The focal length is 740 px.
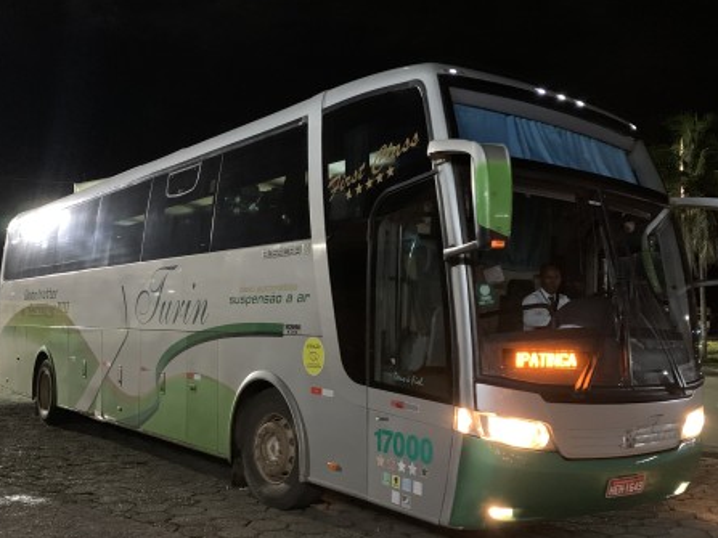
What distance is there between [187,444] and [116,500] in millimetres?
1079

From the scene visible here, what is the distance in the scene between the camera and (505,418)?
4.65 meters

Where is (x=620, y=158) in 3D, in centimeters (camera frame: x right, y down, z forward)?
(221, -94, 629)

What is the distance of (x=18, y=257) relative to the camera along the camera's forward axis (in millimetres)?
12901

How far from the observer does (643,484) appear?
16.8 ft

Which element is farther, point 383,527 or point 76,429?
point 76,429

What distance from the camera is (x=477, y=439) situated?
4.65 meters

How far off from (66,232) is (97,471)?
14.0ft

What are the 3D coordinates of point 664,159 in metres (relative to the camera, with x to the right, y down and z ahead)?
(11.70, -4.18, 28.50)

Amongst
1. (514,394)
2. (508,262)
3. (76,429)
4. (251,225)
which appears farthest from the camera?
(76,429)

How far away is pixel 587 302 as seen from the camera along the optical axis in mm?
5197

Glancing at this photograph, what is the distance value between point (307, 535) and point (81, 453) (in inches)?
176

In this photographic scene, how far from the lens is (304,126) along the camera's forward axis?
6518mm

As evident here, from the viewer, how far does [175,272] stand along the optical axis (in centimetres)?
806

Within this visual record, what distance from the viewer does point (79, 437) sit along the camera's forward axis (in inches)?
404

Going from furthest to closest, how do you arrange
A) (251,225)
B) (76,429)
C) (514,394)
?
(76,429), (251,225), (514,394)

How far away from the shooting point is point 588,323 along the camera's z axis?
5086mm

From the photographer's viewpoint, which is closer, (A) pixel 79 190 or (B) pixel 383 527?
(B) pixel 383 527

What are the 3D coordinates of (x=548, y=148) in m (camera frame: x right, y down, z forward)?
(1.44, -0.91, 5.67)

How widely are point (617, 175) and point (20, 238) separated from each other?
10.5 m

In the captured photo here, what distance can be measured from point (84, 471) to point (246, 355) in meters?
2.69

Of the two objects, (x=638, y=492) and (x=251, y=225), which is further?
(x=251, y=225)

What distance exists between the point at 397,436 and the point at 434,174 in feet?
6.03
